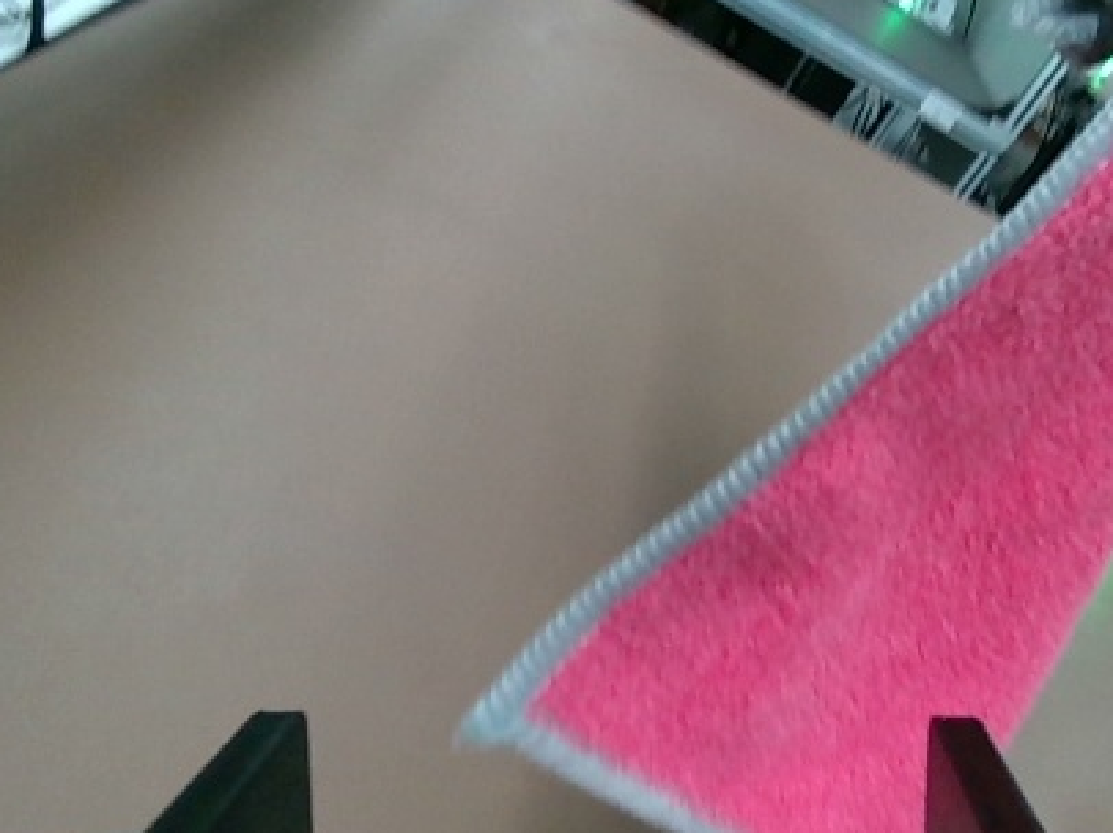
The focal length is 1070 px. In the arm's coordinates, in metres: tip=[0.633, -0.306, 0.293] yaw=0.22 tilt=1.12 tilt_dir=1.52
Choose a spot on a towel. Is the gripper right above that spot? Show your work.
Towel: pixel (1010, 439)
Where the gripper would land: (621, 739)
Gap right in the image ≈ 0.040 m
Gap up in the image ≈ 0.033 m
Image right, in the arm's axes = (cos(yaw), sin(yaw)) = (cos(0.22), sin(0.22)) = (0.976, 0.218)
Image up, in the arm's axes = (-sin(yaw), cos(yaw)) = (-0.218, 0.976)
Move = gap right · image right + gap up · image up = 0.040 · (0.976, 0.218) + 0.033 · (-0.218, 0.976) = (0.032, 0.041) m
New position = tip + move = (0.633, -0.306) + (0.032, 0.041) = (0.665, -0.265) m
Length of the move = √(0.032² + 0.041²) = 0.052 m
Lined up (within 0.02 m)? 0.052 ≥ 0.02, so no
